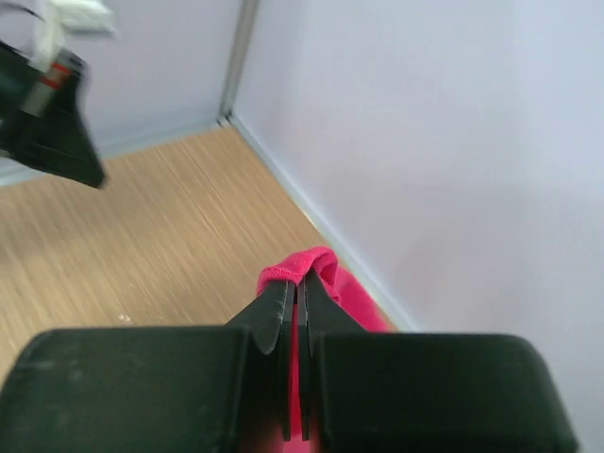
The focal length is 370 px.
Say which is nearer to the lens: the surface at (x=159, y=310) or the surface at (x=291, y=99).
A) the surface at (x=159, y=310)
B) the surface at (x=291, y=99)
A)
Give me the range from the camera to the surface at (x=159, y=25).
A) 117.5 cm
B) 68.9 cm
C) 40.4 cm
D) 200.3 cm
B)
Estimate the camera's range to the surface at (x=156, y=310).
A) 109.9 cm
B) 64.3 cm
B)
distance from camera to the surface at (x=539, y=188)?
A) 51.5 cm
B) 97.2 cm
A)
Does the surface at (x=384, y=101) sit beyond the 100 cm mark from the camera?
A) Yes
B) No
B)
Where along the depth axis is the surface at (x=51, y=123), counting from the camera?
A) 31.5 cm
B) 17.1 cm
A)
